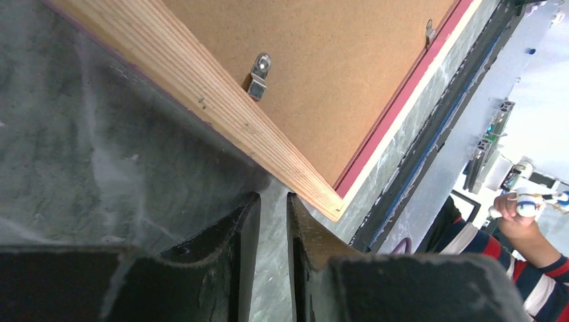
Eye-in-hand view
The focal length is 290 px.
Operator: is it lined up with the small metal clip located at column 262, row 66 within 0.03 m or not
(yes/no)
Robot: No.
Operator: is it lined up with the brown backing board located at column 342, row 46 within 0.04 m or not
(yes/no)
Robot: No.
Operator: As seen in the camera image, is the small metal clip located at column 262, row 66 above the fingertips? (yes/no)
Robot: Yes.
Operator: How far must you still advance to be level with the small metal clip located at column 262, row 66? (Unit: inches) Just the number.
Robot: 0.8
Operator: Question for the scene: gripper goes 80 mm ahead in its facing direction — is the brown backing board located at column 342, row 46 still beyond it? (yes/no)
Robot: No.
